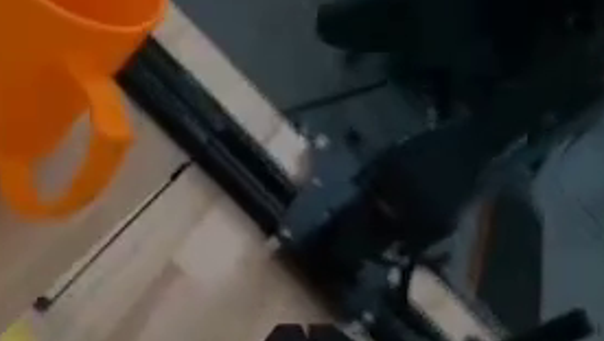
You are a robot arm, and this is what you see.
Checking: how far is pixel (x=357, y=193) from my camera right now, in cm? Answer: 62.8 centimetres
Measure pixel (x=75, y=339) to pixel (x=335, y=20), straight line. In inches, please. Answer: 10.6 inches
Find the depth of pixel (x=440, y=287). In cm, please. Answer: 81.3 centimetres
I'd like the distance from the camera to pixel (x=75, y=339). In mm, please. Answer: 425 millimetres
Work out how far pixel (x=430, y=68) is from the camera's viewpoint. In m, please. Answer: 0.277 metres
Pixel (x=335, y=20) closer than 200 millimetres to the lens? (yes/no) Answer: No
